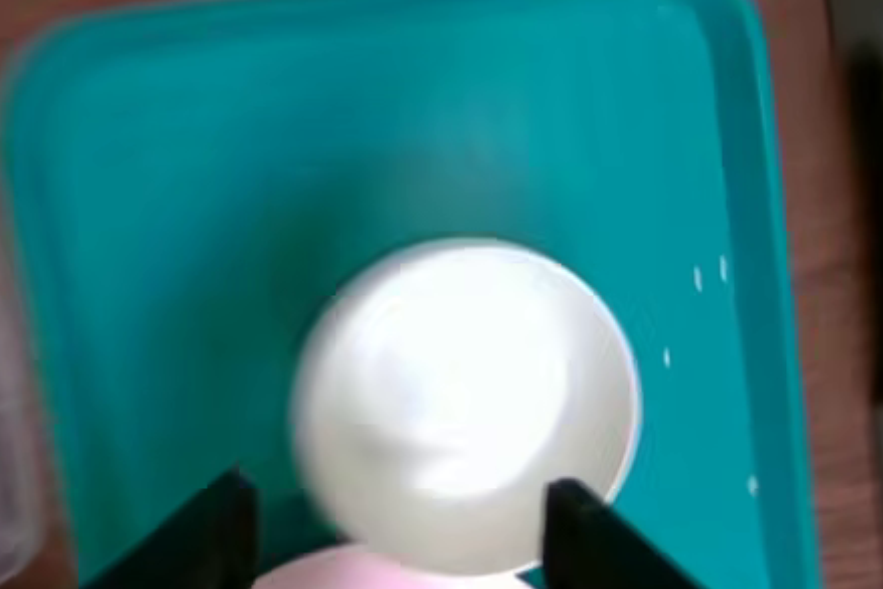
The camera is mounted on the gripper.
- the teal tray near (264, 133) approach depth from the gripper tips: 19.5 cm
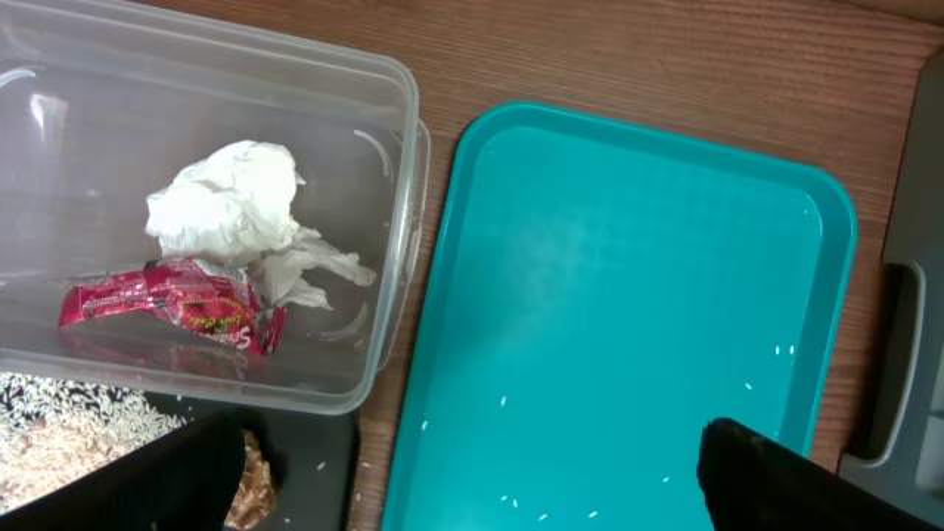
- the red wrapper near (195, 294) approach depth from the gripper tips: 17.9 cm
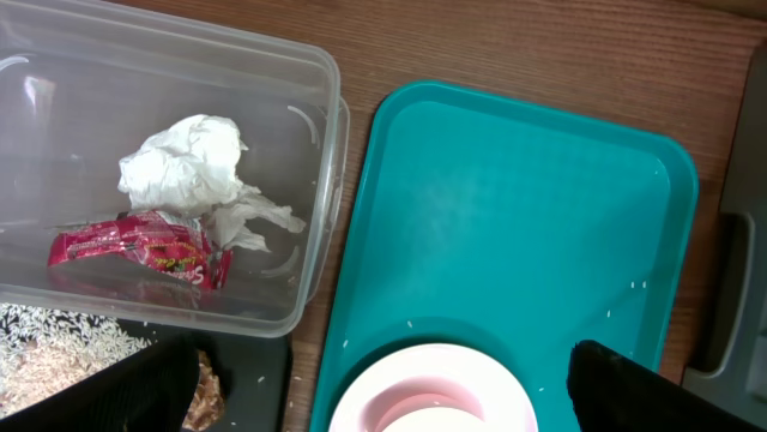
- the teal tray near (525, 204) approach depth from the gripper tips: 25.6 cm
